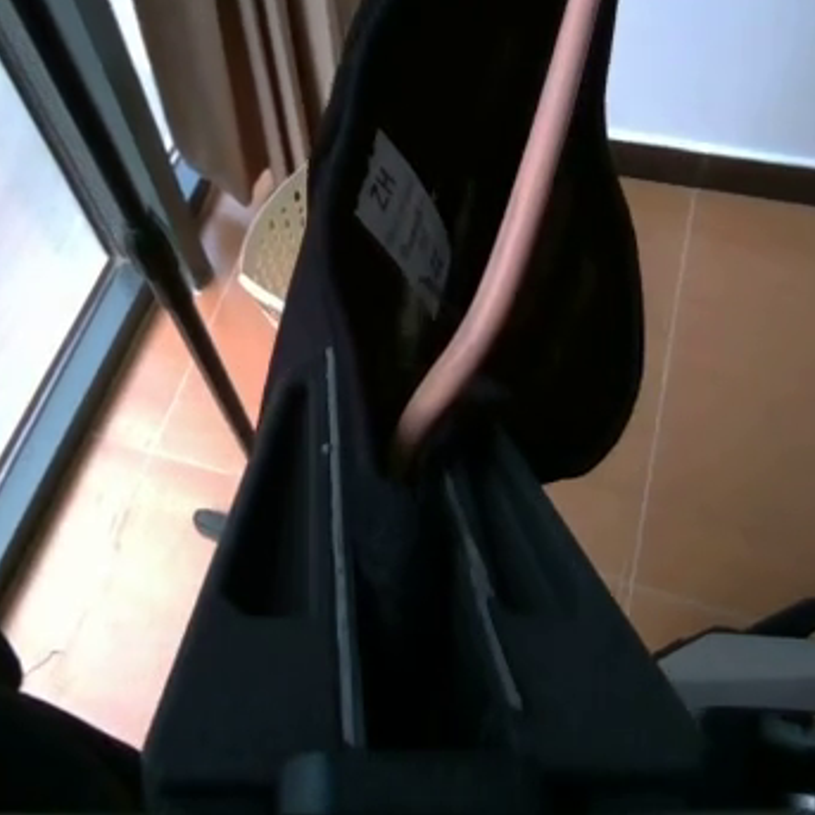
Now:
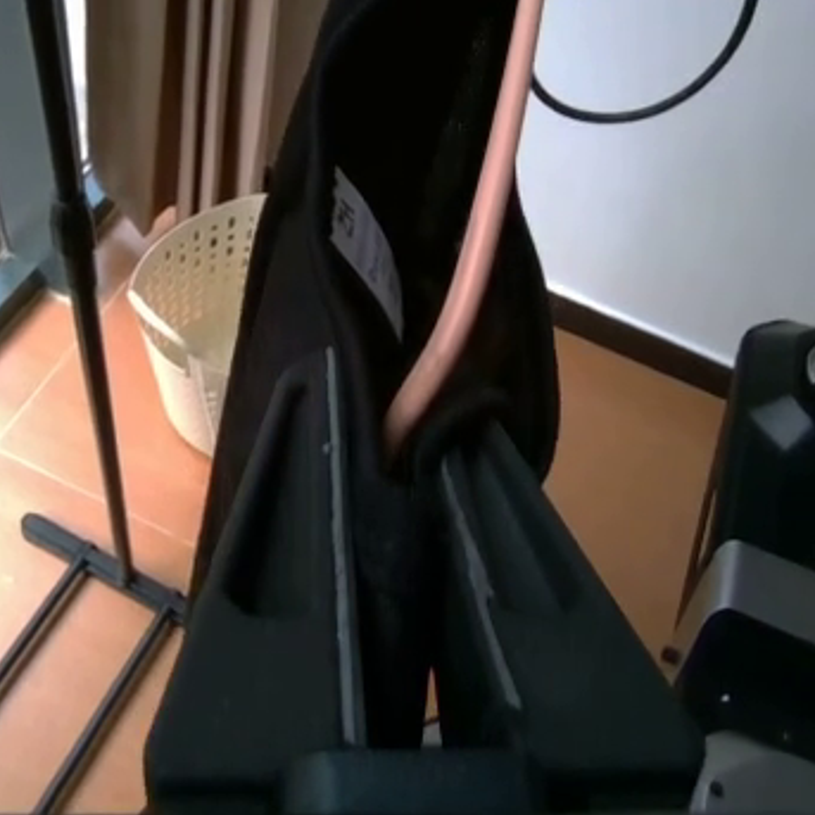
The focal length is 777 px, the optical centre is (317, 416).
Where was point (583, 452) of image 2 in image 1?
[770, 327]
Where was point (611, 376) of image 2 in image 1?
[789, 234]
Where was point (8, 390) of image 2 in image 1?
[154, 392]
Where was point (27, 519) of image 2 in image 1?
[198, 515]
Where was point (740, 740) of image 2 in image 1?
out of view
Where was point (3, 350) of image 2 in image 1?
[141, 355]
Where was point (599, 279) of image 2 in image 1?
[755, 124]
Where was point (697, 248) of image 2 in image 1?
out of view
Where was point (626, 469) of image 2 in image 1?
out of view
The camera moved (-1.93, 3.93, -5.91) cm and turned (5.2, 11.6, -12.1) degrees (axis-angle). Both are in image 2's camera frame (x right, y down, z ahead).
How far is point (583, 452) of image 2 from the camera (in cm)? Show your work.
Match in image 1: (770, 327)
Lens distortion: small
Corrected for the turn = (770, 327) rotated by (-5.2, -11.6, 12.1) degrees = (580, 475)
Disparity in y = 475 - 452 = 23 px
Pixels from centre = 475 - 416 = 59 px
Depth = (focal length × move down - pixels from centre × move ahead) / disparity = (777 × 3.93 - 59 × (-5.91)) / 23 = (3053.61 - (-348.69)) / 23 = 3402.3 / 23 = 147.9 cm
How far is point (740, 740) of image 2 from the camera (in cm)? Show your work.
Match in image 1: out of view, so can't triangulate
Depth by eye ≈ 45.5 cm
